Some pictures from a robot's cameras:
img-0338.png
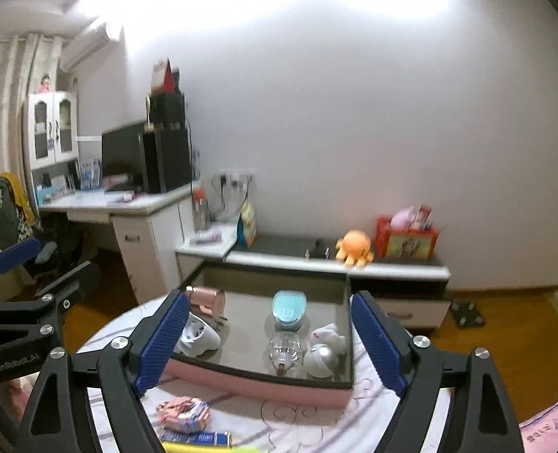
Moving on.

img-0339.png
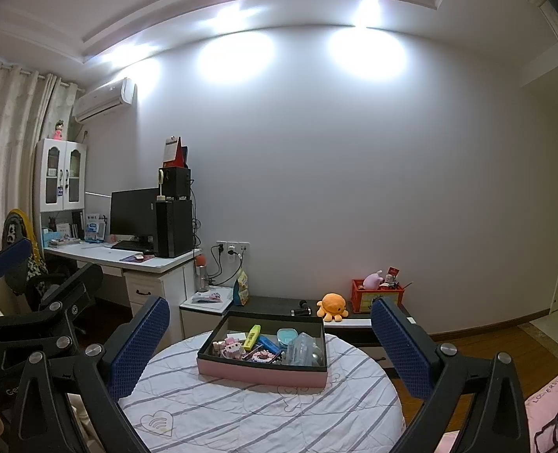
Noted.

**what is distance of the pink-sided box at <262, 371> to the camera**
42.6 cm.

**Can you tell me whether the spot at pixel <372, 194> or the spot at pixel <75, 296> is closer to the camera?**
The spot at pixel <75, 296>.

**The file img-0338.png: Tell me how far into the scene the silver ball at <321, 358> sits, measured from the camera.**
25.3 cm.

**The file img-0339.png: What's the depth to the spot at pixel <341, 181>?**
154.9 cm.

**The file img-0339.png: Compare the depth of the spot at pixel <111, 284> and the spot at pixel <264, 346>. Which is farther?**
The spot at pixel <111, 284>.

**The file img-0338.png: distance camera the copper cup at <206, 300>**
33.4 cm.

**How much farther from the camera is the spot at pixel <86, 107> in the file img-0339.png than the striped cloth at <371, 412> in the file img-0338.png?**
142.8 cm.

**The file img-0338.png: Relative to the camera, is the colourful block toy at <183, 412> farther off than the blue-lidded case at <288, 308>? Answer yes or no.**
No.

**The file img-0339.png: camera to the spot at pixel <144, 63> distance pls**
168.7 cm.

